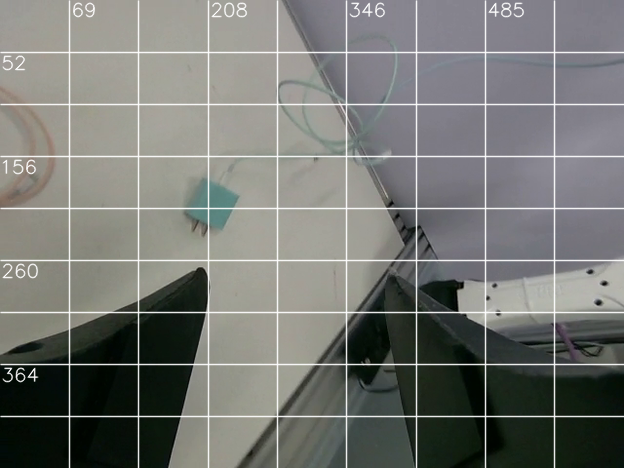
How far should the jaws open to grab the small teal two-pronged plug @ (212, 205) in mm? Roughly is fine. 50 millimetres
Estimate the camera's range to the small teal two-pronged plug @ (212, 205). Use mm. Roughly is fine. 421 millimetres
